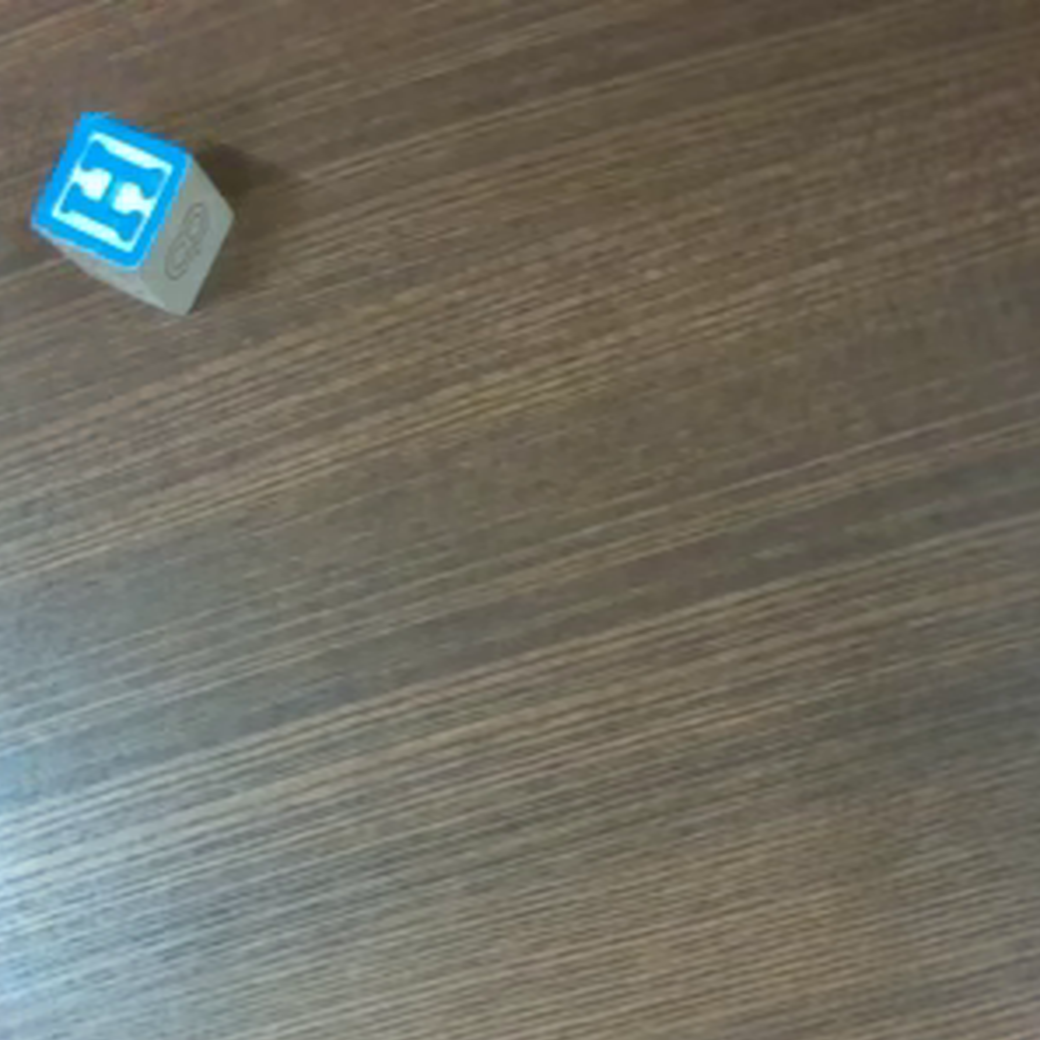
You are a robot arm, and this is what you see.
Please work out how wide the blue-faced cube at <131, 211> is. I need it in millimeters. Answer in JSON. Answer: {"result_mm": 40}
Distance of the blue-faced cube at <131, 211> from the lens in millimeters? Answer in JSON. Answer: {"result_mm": 259}
